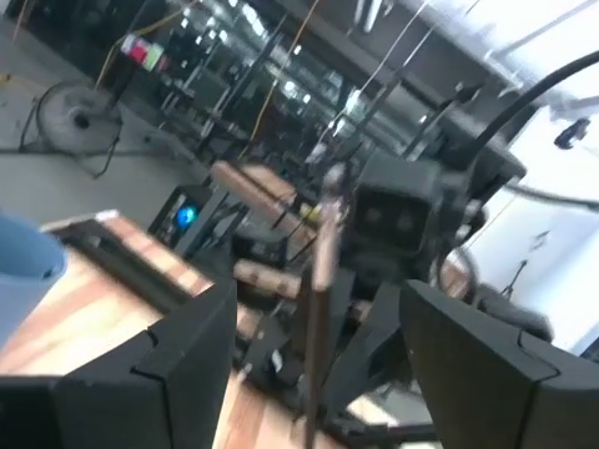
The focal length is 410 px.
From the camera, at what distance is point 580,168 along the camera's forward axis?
4054 millimetres

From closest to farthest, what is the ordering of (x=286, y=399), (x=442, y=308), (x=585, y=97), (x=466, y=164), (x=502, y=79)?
(x=442, y=308) → (x=466, y=164) → (x=286, y=399) → (x=585, y=97) → (x=502, y=79)

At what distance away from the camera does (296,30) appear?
14.272 ft

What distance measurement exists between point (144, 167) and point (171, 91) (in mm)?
889

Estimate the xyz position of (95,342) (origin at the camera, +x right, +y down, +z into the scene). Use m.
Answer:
(-0.229, 0.132, 0.443)

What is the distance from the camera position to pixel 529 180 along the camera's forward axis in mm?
4175

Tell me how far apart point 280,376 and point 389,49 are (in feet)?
14.515

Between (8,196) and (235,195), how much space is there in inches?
49.88

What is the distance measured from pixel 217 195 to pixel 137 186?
1831mm

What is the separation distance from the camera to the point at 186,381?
0.064 meters

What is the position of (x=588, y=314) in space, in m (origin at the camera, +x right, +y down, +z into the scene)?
(2.806, 0.880, 3.956)

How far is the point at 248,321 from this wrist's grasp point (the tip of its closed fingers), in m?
0.643

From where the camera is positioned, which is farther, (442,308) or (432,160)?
(432,160)

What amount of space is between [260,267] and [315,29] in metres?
4.619

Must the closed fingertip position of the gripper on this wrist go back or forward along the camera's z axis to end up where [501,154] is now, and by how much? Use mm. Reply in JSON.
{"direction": "forward", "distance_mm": 146}

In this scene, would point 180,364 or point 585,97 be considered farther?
point 585,97

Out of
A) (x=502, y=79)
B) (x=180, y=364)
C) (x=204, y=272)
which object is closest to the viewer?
(x=180, y=364)

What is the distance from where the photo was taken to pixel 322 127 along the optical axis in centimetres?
444.9

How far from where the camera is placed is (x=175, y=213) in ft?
7.690

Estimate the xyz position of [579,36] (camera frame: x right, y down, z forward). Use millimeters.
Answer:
(2158, -1448, 3154)

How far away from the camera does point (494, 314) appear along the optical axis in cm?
20.1

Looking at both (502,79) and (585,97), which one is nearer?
(585,97)

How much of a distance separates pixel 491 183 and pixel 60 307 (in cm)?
45.9

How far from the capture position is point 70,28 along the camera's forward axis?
436.2 centimetres

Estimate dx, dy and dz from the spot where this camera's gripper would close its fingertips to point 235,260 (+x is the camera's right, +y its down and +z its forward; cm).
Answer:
(-5.0, 0.4, 15.9)

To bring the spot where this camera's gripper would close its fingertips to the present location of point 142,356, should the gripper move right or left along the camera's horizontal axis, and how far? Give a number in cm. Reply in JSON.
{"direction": "left", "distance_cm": 3.2}

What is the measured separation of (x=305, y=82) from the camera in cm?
442.7
